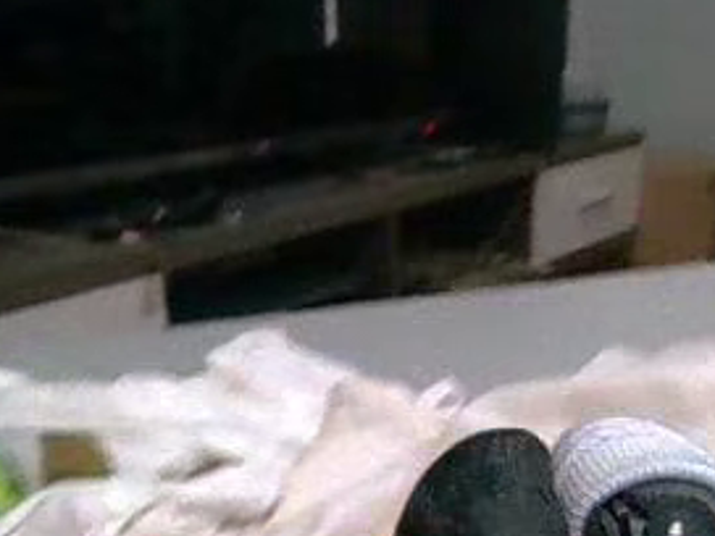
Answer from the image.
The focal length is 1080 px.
Prompt: Do you think the white hem at pixel (x=626, y=469) or point (x=424, y=424) is closer to the camera?
Response: The white hem at pixel (x=626, y=469)

Prompt: Next: point (x=114, y=398) or point (x=427, y=390), which is closer to the camera?
Response: Point (x=114, y=398)

Prompt: Quick one: depth of point (x=692, y=532)? Say it as you would aloud.
Response: Seventy-three millimetres

